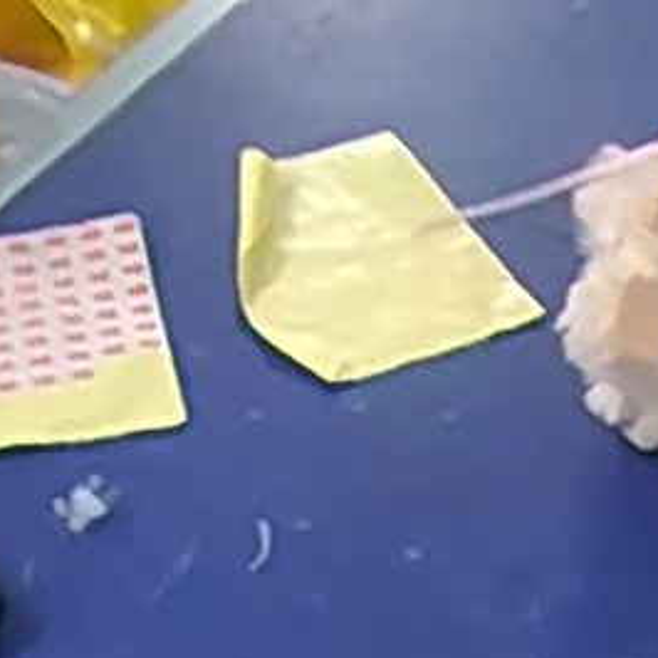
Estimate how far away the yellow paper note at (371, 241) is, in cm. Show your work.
Endpoints: (238, 305), (542, 305)
Real size ≈ 10.7 cm
Size in the image = 542 - 238 = 304 px
Focal length ≈ 1750 px
Depth = focal length · real size / size in the image = 1750 · 10.7 / 304 = 61.6 cm
